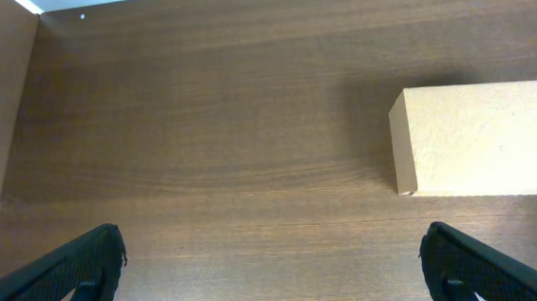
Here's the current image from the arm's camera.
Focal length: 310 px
Operator: What's the distance from my viewpoint to the container seen at (491,140)?
(1) 182 mm (2) 372 mm (3) 763 mm (4) 1563 mm
Robot: (2)
Operator: left shift needed to align gripper with the container seen at (491,140)?
(1) Yes (2) No
Robot: (2)
